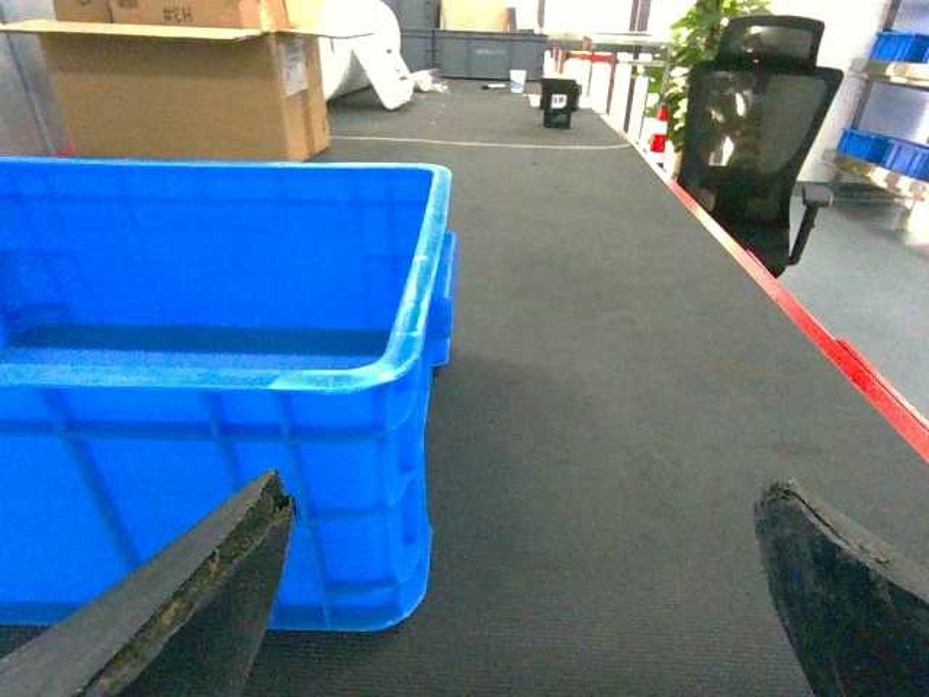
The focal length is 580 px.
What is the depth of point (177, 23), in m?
1.073
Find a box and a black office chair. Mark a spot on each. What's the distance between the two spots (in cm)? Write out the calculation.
Box: at (218, 436), depth ≈ 22.8 cm
Black office chair: at (755, 131), depth ≈ 207.1 cm
Gap in the image plane ≈ 139.6 cm
Depth gap = 207.1 - 22.8 = 184.3 cm
Total distance = √(gap in the image plane² + depth gap²) = √(139.6² + 184.3²) = 231.2 cm
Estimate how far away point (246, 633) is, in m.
0.086
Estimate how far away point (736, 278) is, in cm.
75.0
